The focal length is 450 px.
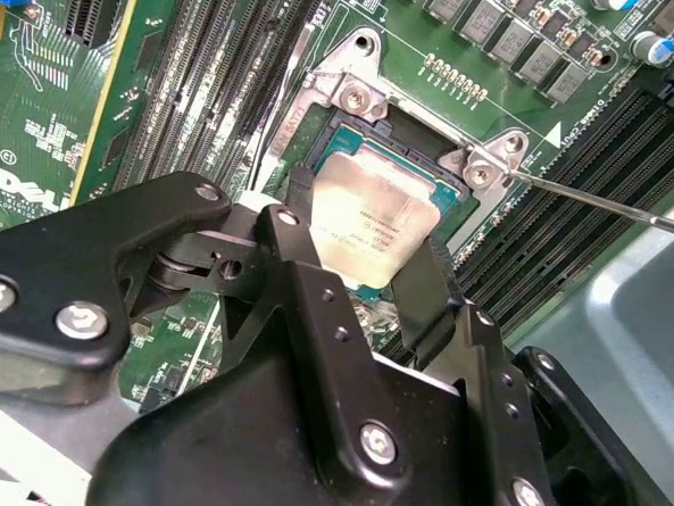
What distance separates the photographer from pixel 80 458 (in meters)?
0.055

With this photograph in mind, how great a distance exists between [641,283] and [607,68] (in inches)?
3.01

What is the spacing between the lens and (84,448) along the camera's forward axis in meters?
0.056

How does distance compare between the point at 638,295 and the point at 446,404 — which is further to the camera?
the point at 638,295

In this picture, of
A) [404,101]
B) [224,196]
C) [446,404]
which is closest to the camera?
[446,404]

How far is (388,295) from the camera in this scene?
0.566ft

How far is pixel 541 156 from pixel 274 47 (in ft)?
0.293

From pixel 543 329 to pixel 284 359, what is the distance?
142 mm

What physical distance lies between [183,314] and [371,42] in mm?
125

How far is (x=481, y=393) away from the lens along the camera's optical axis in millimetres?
87

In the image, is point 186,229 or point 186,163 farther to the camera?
point 186,163

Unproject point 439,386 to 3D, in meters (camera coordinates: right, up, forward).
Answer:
(0.021, -0.027, 0.092)

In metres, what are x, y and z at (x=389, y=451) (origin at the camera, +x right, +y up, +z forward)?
(0.007, -0.027, 0.061)

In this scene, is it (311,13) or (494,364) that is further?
(311,13)

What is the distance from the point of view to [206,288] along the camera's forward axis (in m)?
0.104

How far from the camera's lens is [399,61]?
12.9 centimetres

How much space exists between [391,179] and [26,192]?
0.124 meters

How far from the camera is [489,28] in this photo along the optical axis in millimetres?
119

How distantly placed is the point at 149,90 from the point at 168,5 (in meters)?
0.026

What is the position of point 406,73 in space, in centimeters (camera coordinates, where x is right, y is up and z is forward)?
(2.0, 5.2, 13.1)

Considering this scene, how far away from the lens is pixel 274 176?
0.147 metres

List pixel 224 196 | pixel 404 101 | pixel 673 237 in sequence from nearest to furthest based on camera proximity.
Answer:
1. pixel 224 196
2. pixel 404 101
3. pixel 673 237

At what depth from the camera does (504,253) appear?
0.164m
